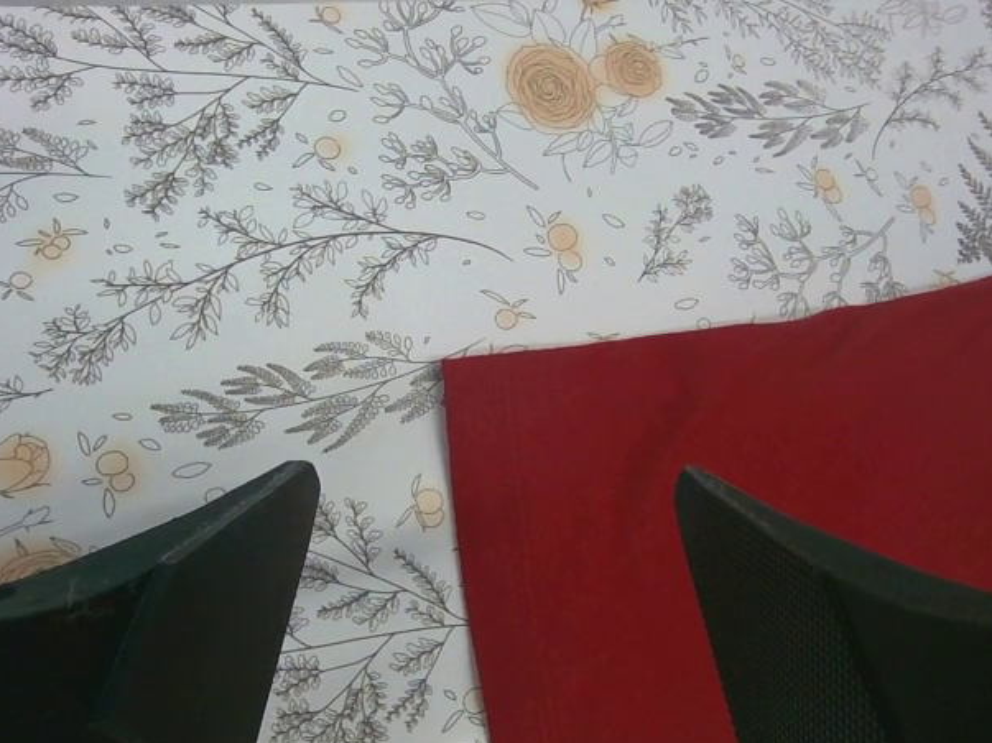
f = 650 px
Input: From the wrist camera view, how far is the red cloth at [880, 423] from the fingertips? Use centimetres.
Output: The red cloth at [880, 423] lies roughly 21.6 centimetres from the fingertips.
